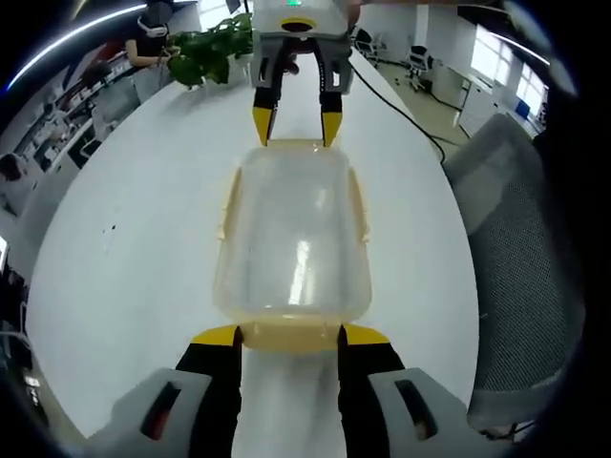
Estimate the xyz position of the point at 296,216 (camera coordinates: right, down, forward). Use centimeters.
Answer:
(-0.4, -1.7, 21.9)

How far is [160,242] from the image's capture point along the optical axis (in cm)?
24.6

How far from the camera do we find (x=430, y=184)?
0.866 feet

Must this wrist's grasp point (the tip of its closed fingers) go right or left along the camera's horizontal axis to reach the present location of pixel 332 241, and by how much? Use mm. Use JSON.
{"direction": "right", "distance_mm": 36}

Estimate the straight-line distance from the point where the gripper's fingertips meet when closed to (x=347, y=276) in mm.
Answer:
80

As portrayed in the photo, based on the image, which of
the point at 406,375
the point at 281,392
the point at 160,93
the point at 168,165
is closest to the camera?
the point at 406,375

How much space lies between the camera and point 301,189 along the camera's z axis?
0.23 meters

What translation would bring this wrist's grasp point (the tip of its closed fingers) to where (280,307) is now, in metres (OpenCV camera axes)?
(-0.015, 0.019, 0.051)

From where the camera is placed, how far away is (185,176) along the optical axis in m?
0.31

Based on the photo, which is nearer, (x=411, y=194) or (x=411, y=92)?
(x=411, y=194)

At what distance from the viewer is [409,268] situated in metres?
0.20

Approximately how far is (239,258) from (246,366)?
115mm

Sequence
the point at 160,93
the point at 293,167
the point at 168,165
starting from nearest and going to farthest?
the point at 293,167, the point at 168,165, the point at 160,93

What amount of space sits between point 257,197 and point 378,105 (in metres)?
0.41

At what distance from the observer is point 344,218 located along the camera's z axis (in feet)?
0.70

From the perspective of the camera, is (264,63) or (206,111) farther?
(206,111)

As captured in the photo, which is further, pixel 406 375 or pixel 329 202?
pixel 329 202

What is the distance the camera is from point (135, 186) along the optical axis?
1.070 feet

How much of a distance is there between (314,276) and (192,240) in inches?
6.64

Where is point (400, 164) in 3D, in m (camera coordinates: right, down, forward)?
(0.164, -0.109, 0.288)

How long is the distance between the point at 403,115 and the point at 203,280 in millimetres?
514

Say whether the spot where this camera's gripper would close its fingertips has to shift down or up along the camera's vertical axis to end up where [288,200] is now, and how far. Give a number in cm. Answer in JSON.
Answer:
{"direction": "up", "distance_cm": 8.5}

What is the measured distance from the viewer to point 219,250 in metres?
0.23

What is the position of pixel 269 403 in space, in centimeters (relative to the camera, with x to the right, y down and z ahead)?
(-3.0, 16.9, 14.4)

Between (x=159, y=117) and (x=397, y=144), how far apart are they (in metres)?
0.77

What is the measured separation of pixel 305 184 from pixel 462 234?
0.23 metres

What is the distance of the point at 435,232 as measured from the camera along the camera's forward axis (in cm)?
22.2
